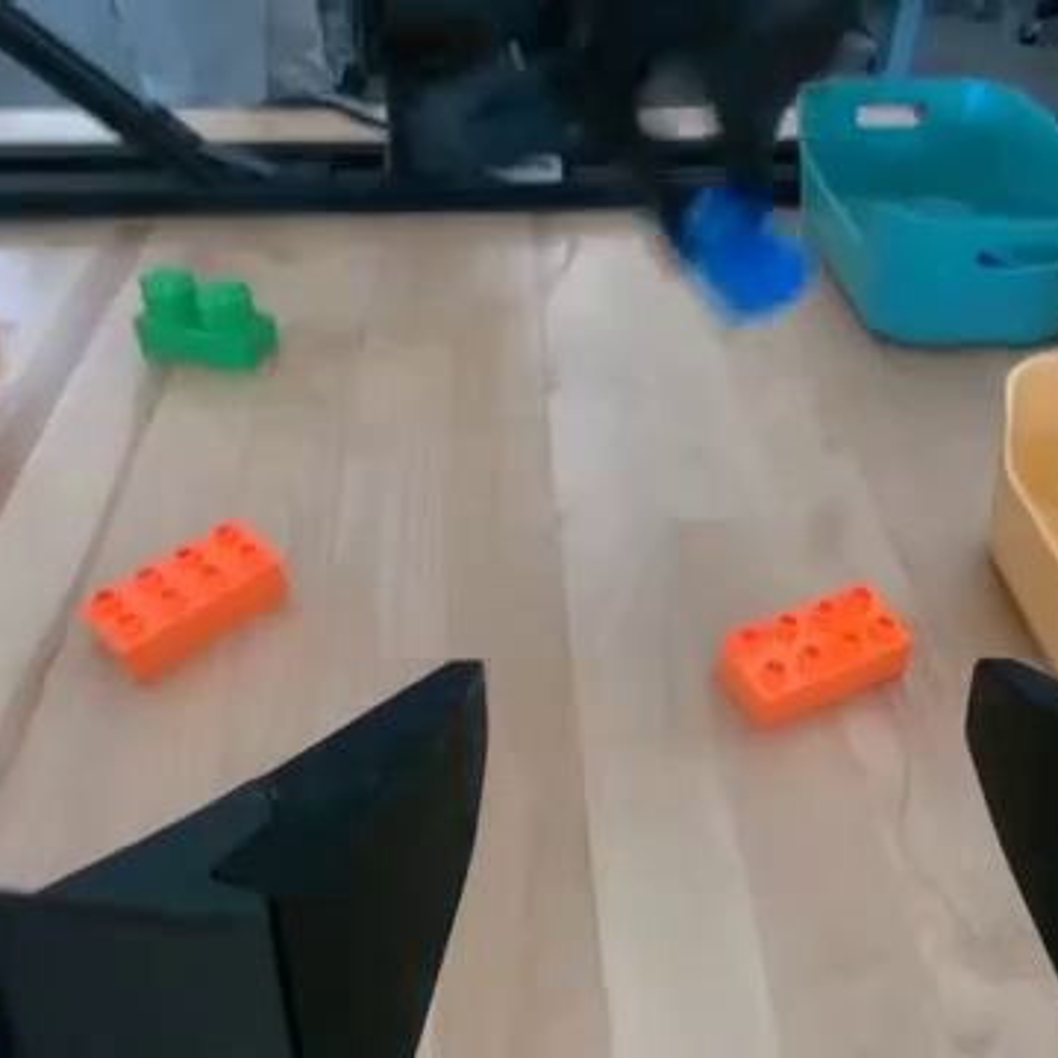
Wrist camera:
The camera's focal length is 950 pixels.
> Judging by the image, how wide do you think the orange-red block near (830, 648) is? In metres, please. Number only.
0.035
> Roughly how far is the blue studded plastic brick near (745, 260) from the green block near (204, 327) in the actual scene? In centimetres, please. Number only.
27.0
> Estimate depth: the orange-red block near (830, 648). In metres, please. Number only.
0.334
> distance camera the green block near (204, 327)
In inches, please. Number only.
18.1
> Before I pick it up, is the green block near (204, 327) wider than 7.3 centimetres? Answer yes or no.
no
